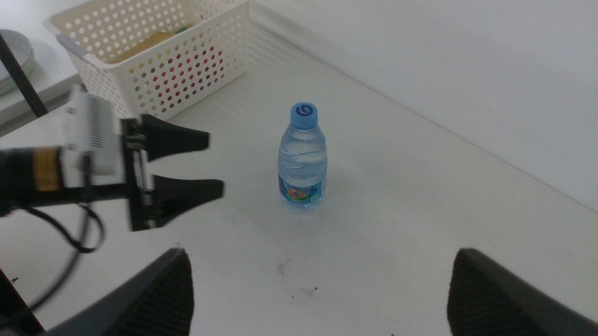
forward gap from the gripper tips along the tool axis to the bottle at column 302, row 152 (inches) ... 14.8
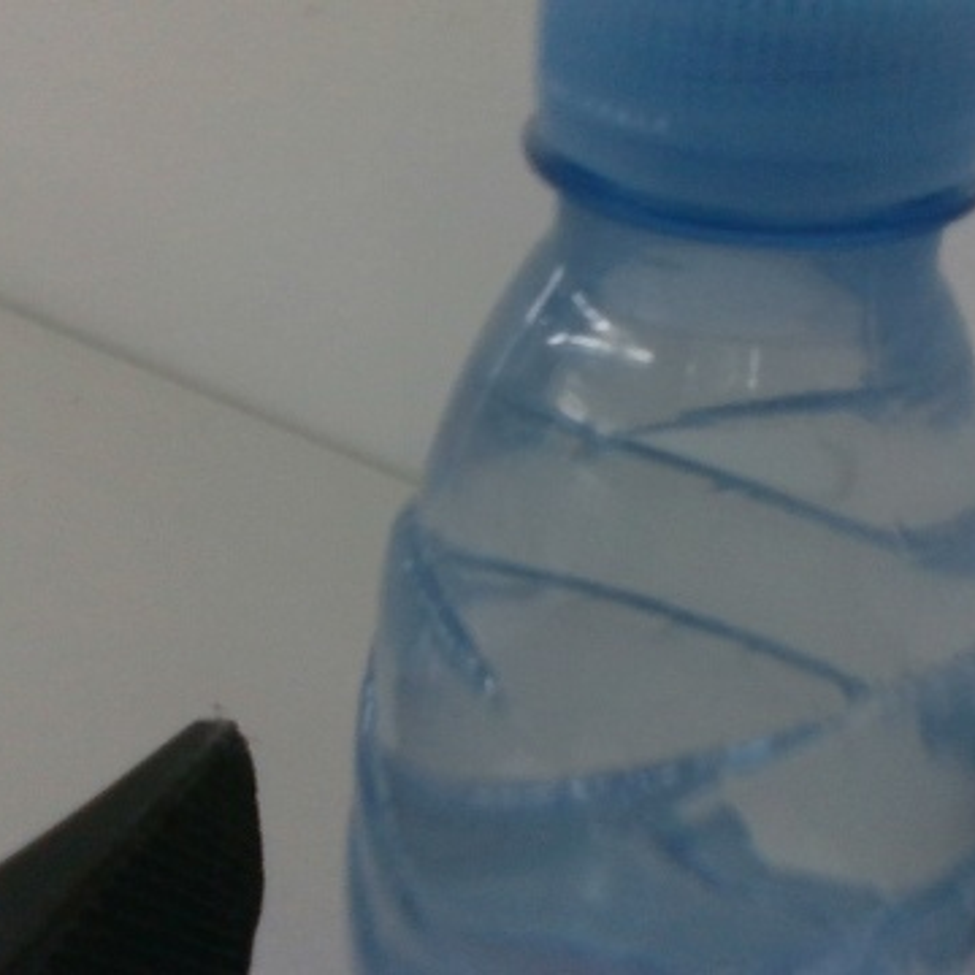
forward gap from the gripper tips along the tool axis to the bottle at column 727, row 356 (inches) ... 5.8
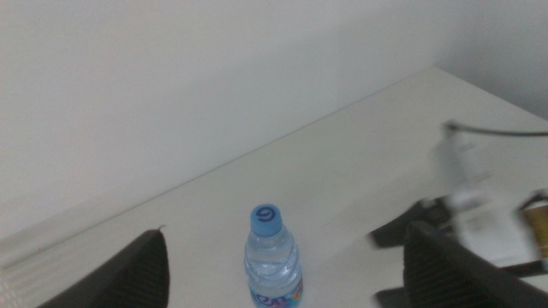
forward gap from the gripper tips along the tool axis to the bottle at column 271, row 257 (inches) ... 8.8
